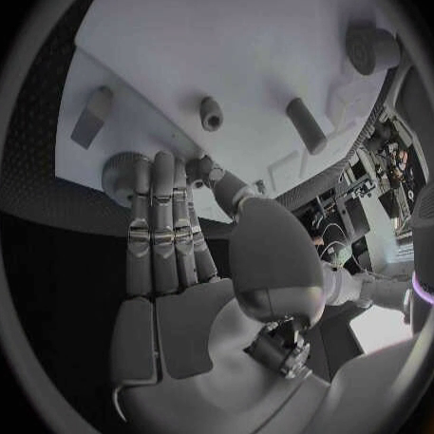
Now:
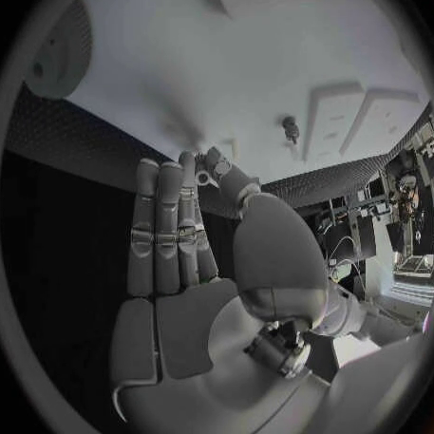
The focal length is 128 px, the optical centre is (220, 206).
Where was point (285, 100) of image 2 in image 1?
[254, 176]
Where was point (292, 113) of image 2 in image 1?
[260, 178]
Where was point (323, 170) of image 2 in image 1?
[294, 188]
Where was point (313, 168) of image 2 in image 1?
[285, 191]
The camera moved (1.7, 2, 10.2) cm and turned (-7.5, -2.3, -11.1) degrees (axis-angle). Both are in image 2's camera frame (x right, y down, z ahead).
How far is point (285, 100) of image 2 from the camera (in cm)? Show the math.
Same point in image 1: (254, 176)
Lens distortion: too large to triangulate
Estimated depth ≈ 8.4 cm
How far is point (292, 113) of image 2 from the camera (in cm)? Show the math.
Same point in image 1: (260, 178)
Lens distortion: too large to triangulate
Estimated depth ≈ 9.6 cm
